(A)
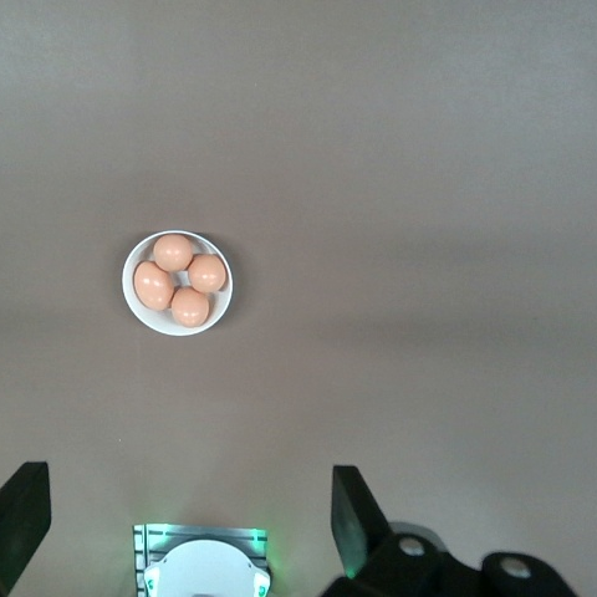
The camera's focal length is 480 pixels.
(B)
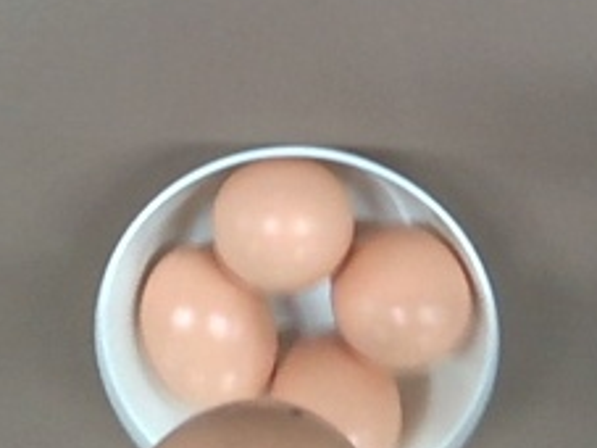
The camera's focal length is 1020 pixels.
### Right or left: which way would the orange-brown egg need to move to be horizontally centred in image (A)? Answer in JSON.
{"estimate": "right"}

